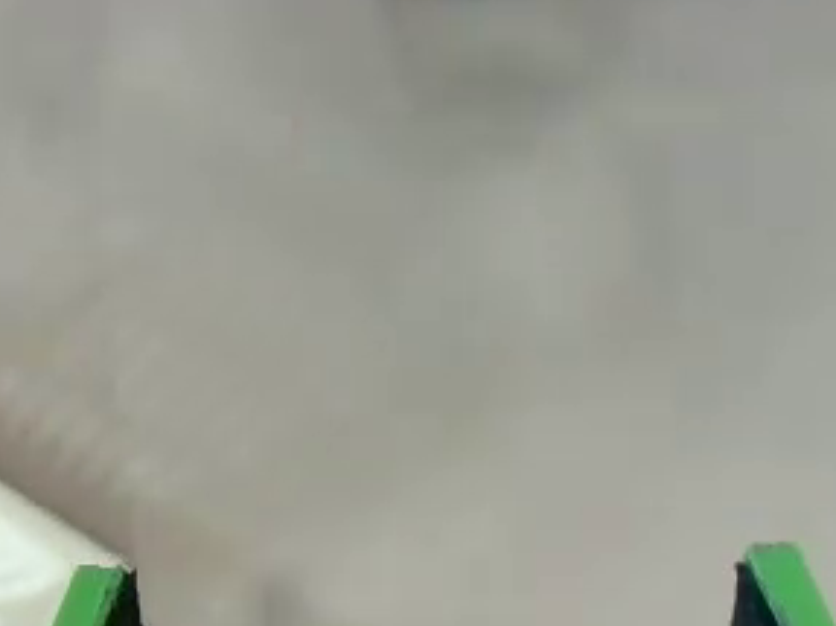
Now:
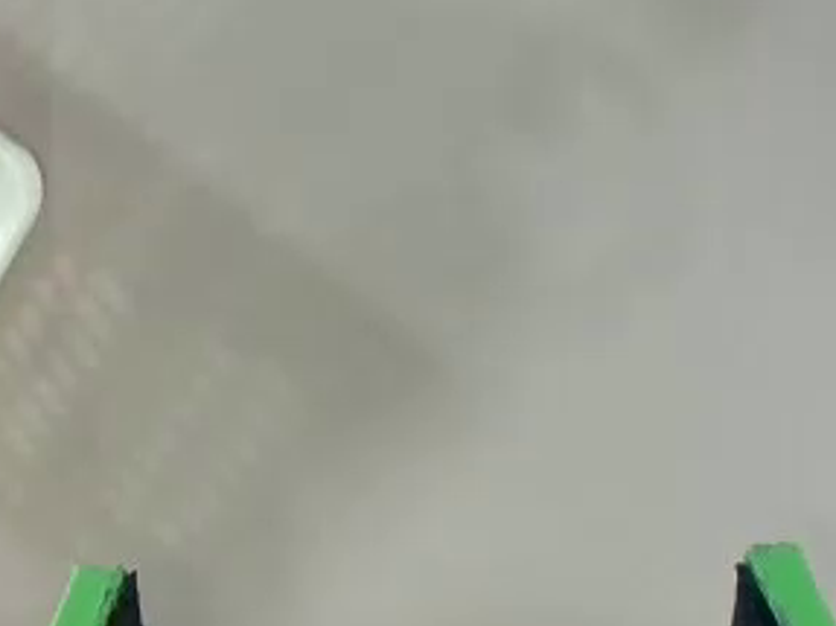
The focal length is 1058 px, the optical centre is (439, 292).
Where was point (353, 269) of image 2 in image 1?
out of view
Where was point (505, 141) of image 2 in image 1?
[540, 527]
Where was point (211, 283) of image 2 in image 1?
out of view
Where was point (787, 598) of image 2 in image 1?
on the gripper
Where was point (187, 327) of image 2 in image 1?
out of view
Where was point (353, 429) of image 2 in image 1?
out of view
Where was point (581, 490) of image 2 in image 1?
out of view
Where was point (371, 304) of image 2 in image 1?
out of view
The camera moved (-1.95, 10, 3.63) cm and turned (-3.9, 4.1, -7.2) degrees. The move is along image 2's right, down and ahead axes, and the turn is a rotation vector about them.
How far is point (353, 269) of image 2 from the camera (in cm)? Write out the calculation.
In image 1: out of view, so can't triangulate
Depth by eye ≈ 32.2 cm
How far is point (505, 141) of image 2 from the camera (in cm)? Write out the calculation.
In image 1: (540, 527)
Lens distortion: small
With the camera's turn undone = (540, 527) rotated by (3.9, -4.1, 7.2) degrees = (438, 458)
Shift in y = 458 - 141 = 317 px
Pixels from centre = 458 - 292 = 166 px
Depth = (focal length * move down - pixels from centre * move ahead) / shift = (1058 * 10 - 166 * 3.63) / 317 = (10580 - 602.58) / 317 = 9977.42 / 317 = 31.5 cm
